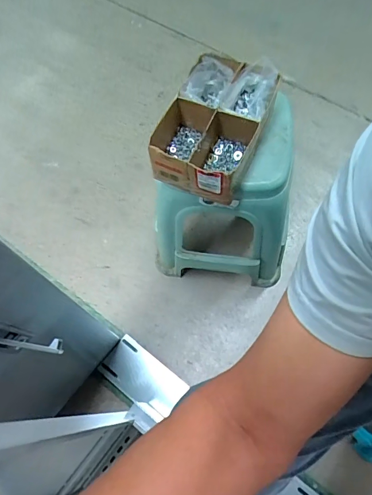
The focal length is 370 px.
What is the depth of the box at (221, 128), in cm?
79.8
